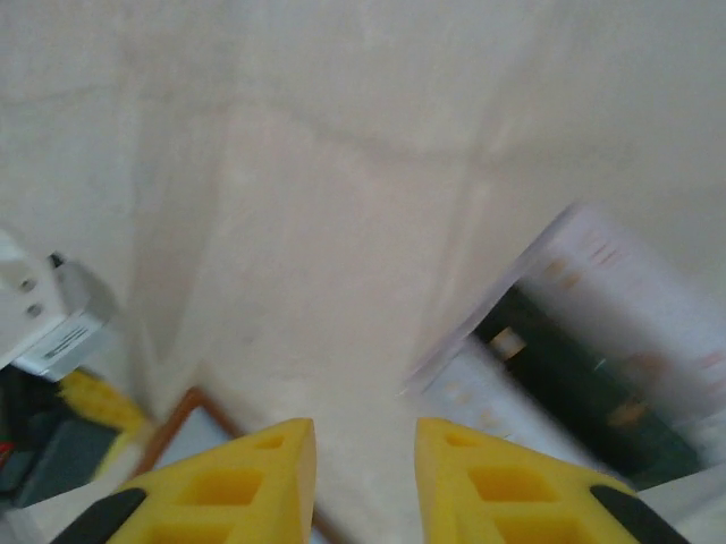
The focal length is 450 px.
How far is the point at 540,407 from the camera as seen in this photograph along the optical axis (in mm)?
184

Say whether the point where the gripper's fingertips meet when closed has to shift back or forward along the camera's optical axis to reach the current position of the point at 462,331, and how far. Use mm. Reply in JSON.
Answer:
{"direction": "forward", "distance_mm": 131}

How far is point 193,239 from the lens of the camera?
0.31 metres

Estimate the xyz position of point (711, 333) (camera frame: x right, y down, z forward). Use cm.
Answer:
(14.6, 2.5, 18.2)

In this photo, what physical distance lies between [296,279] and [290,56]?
0.496 feet

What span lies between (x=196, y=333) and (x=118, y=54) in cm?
23.9

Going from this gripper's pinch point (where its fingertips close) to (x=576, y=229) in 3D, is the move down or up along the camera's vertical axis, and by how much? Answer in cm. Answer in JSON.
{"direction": "up", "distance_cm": 5.4}

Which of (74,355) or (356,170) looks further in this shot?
(356,170)

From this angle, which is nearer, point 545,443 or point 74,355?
point 545,443

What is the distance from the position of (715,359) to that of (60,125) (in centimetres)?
46.3

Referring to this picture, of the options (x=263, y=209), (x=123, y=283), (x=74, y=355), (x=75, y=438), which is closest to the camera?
(x=74, y=355)

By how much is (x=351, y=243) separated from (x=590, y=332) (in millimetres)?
137

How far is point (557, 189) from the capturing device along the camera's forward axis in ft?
0.76

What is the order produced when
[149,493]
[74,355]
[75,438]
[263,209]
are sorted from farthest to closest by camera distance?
1. [263,209]
2. [75,438]
3. [74,355]
4. [149,493]

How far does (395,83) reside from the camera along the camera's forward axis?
0.27 meters

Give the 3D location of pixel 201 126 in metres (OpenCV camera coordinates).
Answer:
(-0.111, -0.105, 0.316)

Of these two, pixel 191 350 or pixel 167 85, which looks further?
pixel 167 85

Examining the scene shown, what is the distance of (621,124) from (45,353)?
292mm

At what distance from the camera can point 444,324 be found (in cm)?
24.2

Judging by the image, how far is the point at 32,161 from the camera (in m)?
0.37

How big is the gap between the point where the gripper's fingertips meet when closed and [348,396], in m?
0.17

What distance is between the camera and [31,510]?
32.6 cm

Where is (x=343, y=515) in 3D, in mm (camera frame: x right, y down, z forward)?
(-8, 135, 248)

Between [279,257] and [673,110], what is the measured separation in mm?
225

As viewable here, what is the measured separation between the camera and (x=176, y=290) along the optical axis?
1.005ft

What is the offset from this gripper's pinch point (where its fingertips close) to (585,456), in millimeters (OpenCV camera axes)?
(89, 37, 83)

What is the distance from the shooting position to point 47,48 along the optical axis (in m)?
0.39
